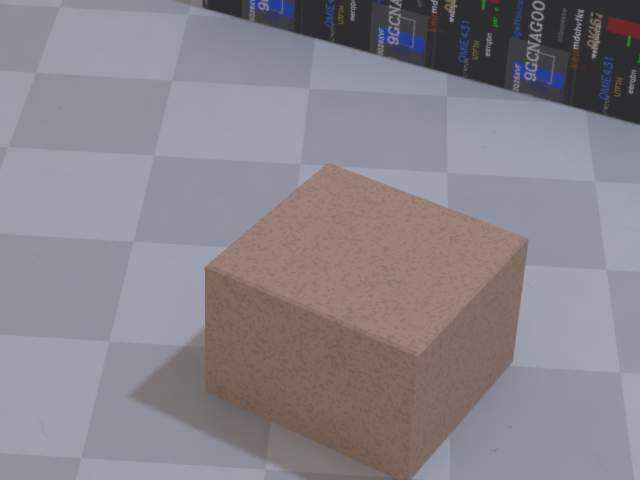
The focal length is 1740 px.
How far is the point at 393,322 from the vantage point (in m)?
0.45

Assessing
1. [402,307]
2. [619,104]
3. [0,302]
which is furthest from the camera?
[619,104]

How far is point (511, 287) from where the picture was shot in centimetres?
48.4

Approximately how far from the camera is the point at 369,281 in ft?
1.52

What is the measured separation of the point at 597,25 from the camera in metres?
0.60

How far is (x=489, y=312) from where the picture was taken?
475 millimetres

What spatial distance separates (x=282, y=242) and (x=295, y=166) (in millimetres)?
116

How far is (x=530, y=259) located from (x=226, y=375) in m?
0.12

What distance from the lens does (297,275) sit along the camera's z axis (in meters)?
0.46

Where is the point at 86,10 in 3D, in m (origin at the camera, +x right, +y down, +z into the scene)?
(-0.090, -0.089, 0.672)

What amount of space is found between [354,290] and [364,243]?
2.1 cm

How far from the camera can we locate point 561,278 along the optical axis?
0.54 m

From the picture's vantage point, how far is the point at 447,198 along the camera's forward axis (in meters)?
0.58

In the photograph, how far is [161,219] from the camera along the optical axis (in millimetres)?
562

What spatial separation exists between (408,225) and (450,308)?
0.125ft

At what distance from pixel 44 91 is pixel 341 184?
0.545 ft

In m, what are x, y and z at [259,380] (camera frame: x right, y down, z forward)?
(-0.017, 0.039, 0.478)

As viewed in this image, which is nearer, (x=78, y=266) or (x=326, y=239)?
(x=326, y=239)

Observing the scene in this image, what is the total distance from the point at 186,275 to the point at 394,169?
0.09 metres

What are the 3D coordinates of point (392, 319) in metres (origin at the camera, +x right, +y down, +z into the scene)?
(0.019, 0.021, 0.450)

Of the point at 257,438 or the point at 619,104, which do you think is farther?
the point at 619,104

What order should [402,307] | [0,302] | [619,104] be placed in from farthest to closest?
[619,104] → [0,302] → [402,307]
